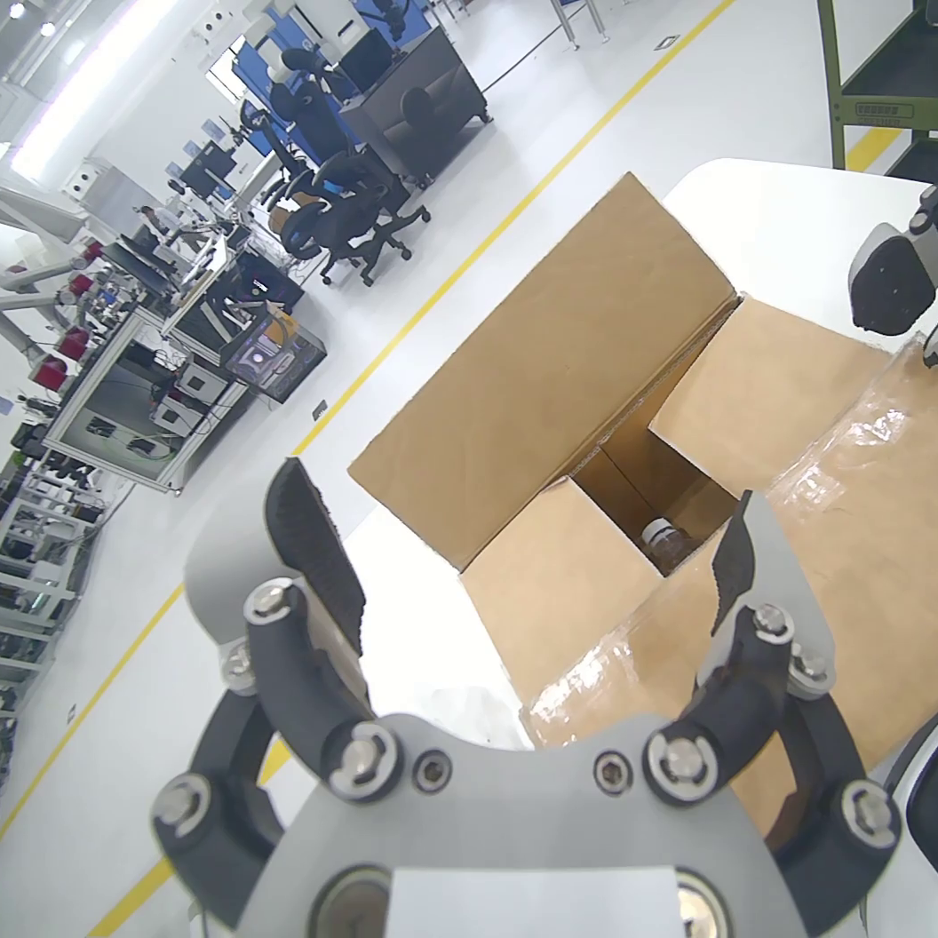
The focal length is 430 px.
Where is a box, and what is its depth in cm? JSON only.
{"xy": [623, 392], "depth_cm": 32.8}
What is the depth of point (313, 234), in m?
2.70
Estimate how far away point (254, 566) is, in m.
0.09
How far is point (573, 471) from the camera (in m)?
0.34
